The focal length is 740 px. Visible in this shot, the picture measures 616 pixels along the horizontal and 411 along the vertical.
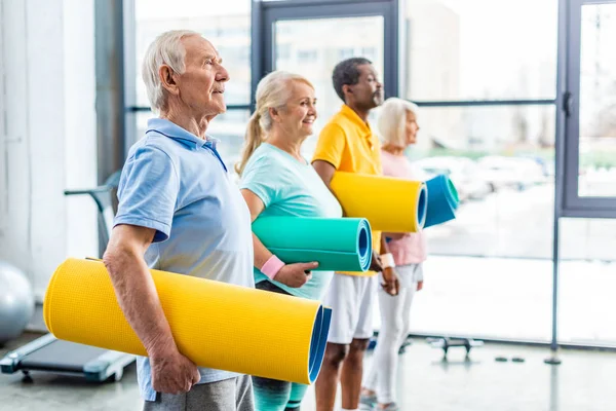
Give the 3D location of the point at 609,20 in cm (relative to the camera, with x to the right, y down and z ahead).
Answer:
(172, -106, 421)

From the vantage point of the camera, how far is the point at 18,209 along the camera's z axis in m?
4.91

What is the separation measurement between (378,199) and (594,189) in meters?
2.38

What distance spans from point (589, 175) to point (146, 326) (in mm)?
3593

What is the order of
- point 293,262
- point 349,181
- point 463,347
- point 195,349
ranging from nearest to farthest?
1. point 195,349
2. point 293,262
3. point 349,181
4. point 463,347

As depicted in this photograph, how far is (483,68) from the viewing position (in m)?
4.41

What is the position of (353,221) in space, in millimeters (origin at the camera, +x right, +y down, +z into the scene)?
(123, 43, 1977)

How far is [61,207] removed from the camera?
4797 mm

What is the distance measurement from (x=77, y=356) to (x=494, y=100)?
9.03 ft

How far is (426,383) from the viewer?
3.75 meters

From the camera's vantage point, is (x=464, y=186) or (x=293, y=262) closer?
(x=293, y=262)

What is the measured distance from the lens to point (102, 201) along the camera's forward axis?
421 centimetres

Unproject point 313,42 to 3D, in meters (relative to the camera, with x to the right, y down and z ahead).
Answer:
(0.04, -1.04, 4.69)

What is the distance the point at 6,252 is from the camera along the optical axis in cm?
498

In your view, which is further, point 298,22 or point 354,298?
point 298,22

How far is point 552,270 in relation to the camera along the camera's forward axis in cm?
432

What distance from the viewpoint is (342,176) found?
8.26 feet

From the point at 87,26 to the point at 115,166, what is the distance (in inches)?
37.4

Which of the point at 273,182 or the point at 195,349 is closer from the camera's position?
the point at 195,349

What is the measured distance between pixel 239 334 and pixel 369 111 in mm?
1638

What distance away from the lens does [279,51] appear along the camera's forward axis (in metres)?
4.76

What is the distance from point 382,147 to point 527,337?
1873mm

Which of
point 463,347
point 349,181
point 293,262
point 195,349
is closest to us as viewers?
point 195,349
